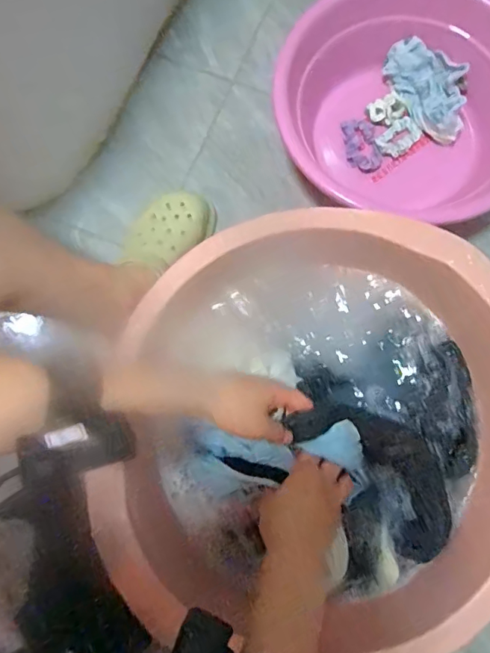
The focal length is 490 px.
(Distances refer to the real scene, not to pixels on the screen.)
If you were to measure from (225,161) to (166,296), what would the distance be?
0.958 ft

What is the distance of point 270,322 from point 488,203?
0.300 metres

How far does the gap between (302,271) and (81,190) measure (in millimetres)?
361

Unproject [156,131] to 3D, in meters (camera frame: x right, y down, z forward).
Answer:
(-0.133, -0.295, 0.724)

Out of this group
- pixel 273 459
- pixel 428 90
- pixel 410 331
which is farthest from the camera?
pixel 428 90

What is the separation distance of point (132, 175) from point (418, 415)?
0.516 meters

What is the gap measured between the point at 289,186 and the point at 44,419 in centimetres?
46.8

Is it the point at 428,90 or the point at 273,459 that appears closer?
the point at 273,459

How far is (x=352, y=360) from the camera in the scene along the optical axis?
579 millimetres

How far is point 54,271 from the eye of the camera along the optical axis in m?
0.513

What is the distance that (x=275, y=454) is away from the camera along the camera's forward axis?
0.503 metres

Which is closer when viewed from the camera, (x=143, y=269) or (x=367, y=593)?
(x=367, y=593)

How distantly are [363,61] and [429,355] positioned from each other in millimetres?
460

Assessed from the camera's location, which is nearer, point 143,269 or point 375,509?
point 375,509

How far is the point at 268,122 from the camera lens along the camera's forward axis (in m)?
0.703

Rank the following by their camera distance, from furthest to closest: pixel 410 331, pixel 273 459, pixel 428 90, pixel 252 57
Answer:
pixel 252 57 → pixel 428 90 → pixel 410 331 → pixel 273 459

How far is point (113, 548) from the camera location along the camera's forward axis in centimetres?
47.1

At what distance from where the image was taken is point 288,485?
1.533 feet

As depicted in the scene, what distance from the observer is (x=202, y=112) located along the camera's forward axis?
2.366ft

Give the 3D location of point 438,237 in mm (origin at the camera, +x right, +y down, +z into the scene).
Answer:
(203, -93, 492)

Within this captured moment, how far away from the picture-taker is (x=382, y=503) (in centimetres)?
54.1

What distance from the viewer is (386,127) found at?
2.275ft

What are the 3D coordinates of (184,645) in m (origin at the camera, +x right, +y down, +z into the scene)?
(-0.041, 0.221, 0.366)
